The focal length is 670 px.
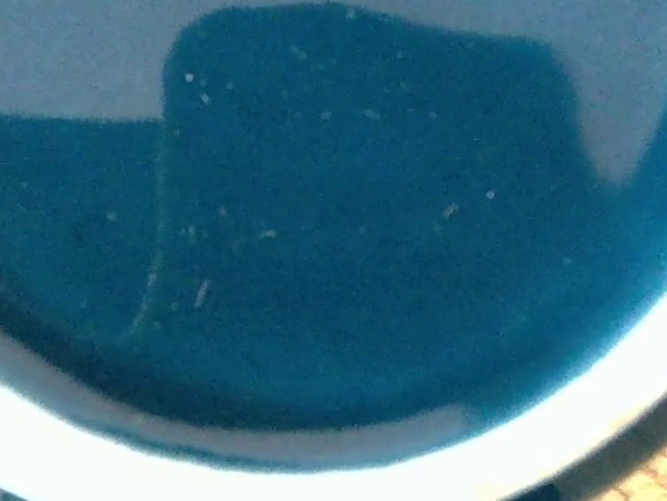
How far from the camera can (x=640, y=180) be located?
0.226 feet

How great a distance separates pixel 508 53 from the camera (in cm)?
6.5

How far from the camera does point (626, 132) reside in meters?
0.07

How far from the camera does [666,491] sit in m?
0.27

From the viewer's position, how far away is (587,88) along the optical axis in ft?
0.22

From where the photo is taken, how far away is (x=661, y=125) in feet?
0.22
